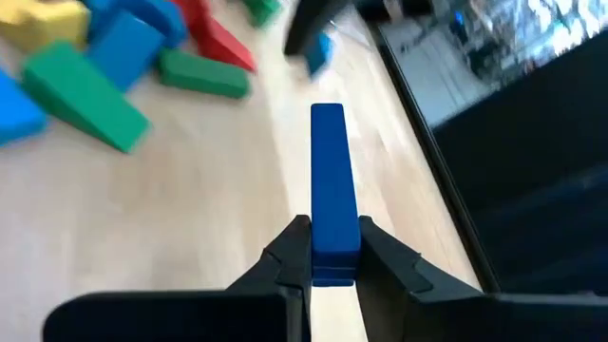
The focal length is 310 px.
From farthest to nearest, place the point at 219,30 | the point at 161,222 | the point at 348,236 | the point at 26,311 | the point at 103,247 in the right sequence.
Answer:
the point at 219,30 > the point at 161,222 > the point at 103,247 > the point at 26,311 > the point at 348,236

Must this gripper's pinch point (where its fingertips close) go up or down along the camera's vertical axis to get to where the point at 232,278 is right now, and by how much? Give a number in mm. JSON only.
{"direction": "down", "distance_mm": 48}

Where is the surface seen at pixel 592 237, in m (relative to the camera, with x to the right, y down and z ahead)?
(1.013, 0.234, 1.082)

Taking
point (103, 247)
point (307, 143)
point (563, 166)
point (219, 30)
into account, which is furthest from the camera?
point (563, 166)

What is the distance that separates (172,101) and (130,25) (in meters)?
0.055

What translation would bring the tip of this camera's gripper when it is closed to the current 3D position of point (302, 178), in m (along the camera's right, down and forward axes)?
(-0.014, -0.013, 0.171)

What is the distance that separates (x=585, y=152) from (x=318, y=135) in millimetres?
1400

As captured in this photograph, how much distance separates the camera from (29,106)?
0.152 metres

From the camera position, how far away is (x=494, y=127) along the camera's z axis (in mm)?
1343

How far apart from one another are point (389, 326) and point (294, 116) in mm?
267

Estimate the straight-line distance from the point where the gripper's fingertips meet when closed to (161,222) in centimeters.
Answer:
12.0

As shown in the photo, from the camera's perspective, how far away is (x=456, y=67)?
13.863 ft

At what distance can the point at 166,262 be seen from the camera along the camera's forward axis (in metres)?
0.172

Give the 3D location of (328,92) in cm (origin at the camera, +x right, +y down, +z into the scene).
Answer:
(2.7, -9.9, 38.6)

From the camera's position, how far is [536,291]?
3.957 feet

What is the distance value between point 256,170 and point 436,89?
13.482 feet

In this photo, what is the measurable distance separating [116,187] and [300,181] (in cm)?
14.5

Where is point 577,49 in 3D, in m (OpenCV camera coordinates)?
(1.042, -0.470, 1.176)

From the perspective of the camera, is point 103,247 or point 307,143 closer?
point 103,247

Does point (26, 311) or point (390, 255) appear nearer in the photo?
point (390, 255)

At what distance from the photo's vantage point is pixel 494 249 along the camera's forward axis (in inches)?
51.17

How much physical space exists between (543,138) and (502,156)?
0.518 ft

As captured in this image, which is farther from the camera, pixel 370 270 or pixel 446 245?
pixel 446 245

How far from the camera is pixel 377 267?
0.241 ft

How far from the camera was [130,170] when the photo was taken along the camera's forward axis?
7.23 inches

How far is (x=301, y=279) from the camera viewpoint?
6.1 cm

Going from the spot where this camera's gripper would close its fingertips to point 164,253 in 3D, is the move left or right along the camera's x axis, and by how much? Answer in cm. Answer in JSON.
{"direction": "left", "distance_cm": 9.1}
